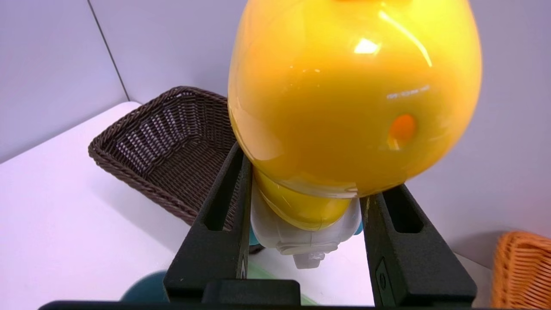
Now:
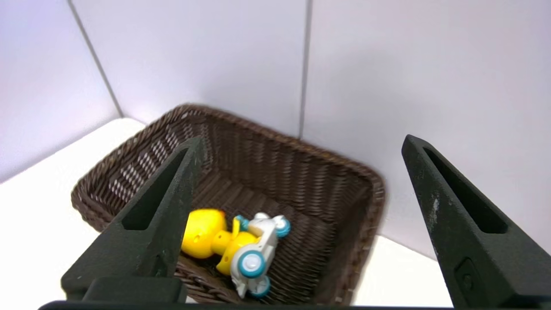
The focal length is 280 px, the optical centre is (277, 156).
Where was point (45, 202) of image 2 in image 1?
[65, 164]
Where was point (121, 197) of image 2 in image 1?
[126, 155]
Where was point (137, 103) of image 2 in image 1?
[140, 88]
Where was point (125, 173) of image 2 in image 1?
[129, 137]
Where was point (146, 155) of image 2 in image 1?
[146, 125]
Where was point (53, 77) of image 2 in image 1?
[73, 63]
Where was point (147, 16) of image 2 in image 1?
[149, 13]
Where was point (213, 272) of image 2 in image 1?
hidden
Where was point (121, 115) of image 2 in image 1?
[128, 98]
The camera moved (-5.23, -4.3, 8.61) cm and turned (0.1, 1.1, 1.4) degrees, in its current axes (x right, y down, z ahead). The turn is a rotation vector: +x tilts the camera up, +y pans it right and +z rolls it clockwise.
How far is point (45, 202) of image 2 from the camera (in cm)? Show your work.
Same point in image 1: (65, 164)
Lens distortion: small
With the camera's turn undone = (65, 164) rotated by (-0.1, -1.1, -1.4) degrees = (57, 170)
Disparity in y = 170 − 202 = -32 px
Pixels from centre = 170 − 156 = 14 px
Depth = (focal length × move down − pixels from centre × move ahead) / disparity = (280 × (-4.3) − 14 × 8.61) / (-32) = (-1204 − 120.54) / (-32) = -1324.54 / (-32) = 41.4 cm
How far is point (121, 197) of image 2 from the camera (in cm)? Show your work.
Same point in image 1: (126, 155)
Lens distortion: small
With the camera's turn undone = (126, 155) rotated by (-0.1, -1.1, -1.4) degrees = (119, 159)
Disparity in y = 159 − 197 = -38 px
Pixels from centre = 159 − 156 = 3 px
Depth = (focal length × move down − pixels from centre × move ahead) / disparity = (280 × (-4.3) − 3 × 8.61) / (-38) = (-1204 − 25.83) / (-38) = -1229.83 / (-38) = 32.4 cm
